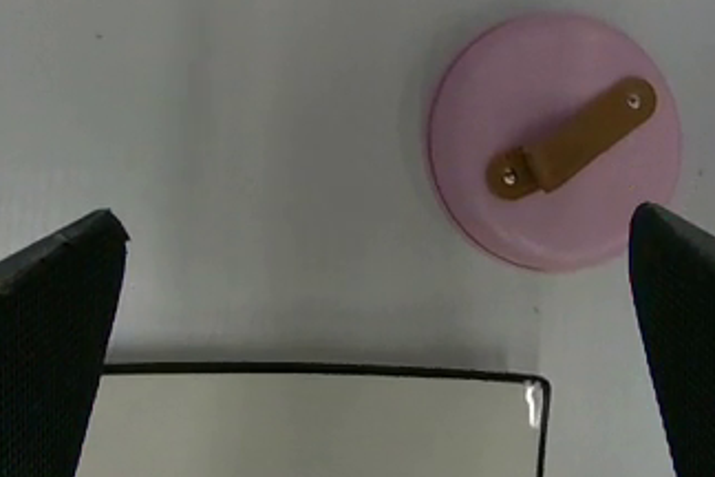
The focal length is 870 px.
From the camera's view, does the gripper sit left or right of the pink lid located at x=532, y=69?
left

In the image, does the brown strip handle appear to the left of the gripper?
no

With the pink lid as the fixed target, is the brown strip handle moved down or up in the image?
up

